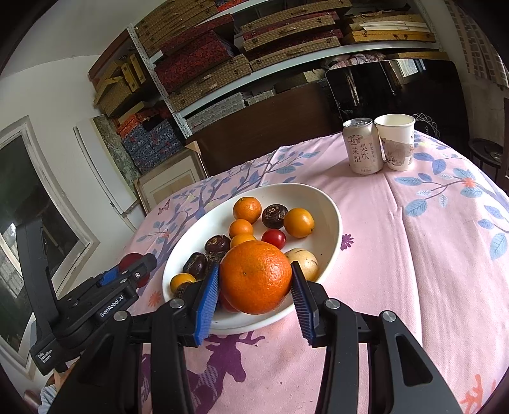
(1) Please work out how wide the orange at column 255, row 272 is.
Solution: 4.0 centimetres
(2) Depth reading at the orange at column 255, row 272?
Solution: 9.9 centimetres
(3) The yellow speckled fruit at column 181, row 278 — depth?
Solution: 21.9 centimetres
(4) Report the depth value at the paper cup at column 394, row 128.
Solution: 21.5 centimetres
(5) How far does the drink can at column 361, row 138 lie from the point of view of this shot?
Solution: 26.0 centimetres
